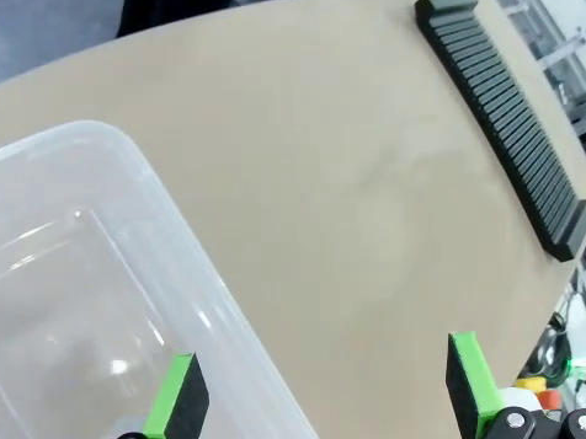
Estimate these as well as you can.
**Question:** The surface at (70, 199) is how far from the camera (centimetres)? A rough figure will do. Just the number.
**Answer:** 33

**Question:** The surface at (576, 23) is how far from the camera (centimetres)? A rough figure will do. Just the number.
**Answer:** 298

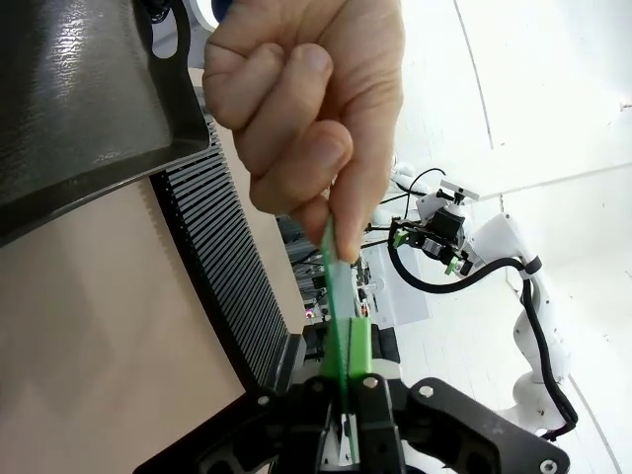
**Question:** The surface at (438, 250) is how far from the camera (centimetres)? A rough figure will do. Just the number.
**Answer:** 59

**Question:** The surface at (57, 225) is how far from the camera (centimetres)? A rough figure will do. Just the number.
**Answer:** 23

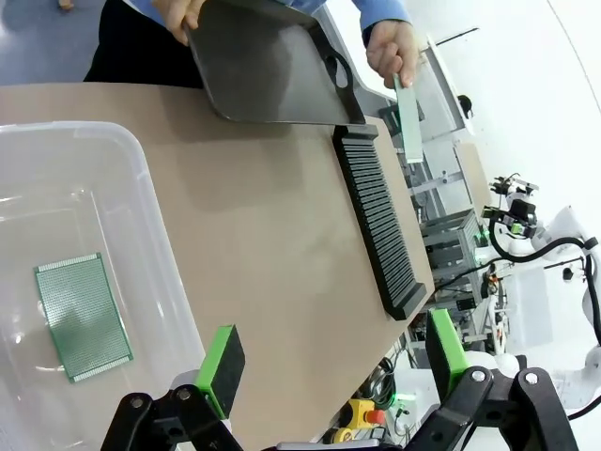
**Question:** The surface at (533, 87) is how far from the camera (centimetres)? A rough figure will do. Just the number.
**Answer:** 308

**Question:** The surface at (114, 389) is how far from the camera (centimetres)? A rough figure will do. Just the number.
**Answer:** 30

